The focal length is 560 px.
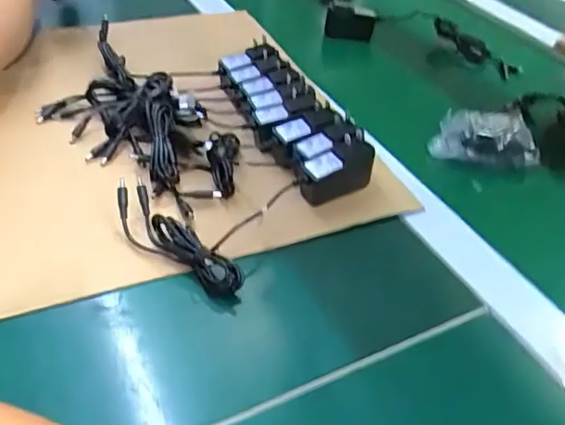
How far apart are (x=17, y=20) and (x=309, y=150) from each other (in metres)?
0.343

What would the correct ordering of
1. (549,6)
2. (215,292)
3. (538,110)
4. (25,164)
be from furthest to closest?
(549,6) > (538,110) > (25,164) > (215,292)

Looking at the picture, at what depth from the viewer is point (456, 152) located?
595 millimetres

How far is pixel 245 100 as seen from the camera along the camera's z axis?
583 millimetres

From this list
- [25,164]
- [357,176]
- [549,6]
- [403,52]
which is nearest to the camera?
[357,176]

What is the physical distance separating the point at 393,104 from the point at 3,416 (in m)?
0.749

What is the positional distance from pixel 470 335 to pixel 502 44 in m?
0.720

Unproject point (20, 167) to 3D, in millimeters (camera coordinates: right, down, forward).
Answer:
(-262, -45, 561)

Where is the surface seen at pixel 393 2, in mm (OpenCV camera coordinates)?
(215, -408, 1090)

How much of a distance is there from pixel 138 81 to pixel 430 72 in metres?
0.460

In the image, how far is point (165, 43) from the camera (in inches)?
29.89

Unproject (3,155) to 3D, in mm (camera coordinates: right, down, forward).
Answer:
(-279, -57, 561)

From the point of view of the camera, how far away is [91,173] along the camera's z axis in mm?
548

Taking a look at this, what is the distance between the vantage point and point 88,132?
576 millimetres

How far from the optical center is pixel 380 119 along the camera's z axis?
0.921 meters

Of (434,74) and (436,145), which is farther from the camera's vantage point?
(434,74)

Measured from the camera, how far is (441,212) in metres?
0.523

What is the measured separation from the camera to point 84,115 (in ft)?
1.960

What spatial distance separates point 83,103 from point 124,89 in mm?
46

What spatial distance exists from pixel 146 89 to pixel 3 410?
392mm

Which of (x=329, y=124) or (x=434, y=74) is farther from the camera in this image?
(x=434, y=74)

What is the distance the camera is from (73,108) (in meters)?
0.604

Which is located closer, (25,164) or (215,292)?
(215,292)
